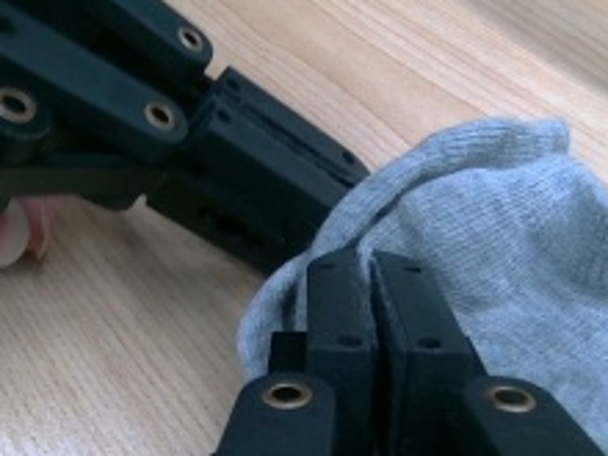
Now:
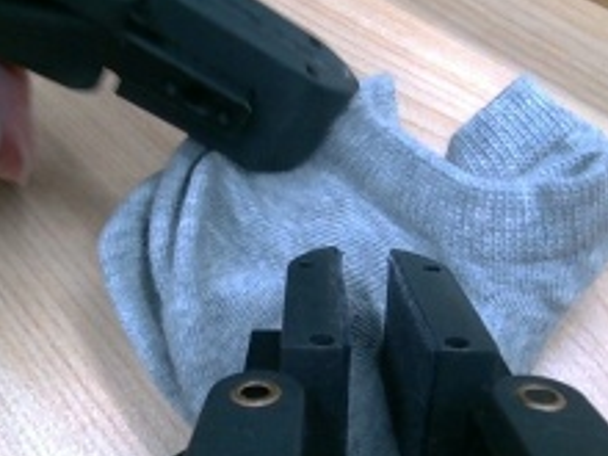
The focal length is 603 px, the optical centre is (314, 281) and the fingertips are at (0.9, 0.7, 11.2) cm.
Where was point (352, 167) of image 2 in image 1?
[519, 235]
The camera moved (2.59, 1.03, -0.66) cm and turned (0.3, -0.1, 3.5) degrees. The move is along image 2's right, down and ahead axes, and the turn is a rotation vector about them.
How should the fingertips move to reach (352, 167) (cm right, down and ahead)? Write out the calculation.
Match in image 1: (519, 235)
Lens distortion: small
With the camera's turn undone = (519, 235) rotated by (-0.3, 0.1, -3.5) degrees = (517, 226)
Shift in x = 517 - 352 = 165 px
Pixels from centre = 517 - 314 = 203 px
Depth = (focal length × move right - pixels from centre × move ahead) / shift = (603 × 2.59 - 203 × (-0.66)) / 165 = (1561.77 - (-133.98)) / 165 = 1695.75 / 165 = 10.3 cm
Right of the camera = (x - centre x) × depth / focal length = (352 - 314) × 10.3 / 603 = 0.6 cm
Down from the camera = (y - centre y) × depth / focal length = (167 - 281) × 10.3 / 603 = -1.9 cm
Offset = (right, down, depth) - fingertips = (0.6, -1.9, 10.3) - (0.9, 0.7, 11.2) = (-0.3, -2.6, -0.9) cm
Between the fingers? no
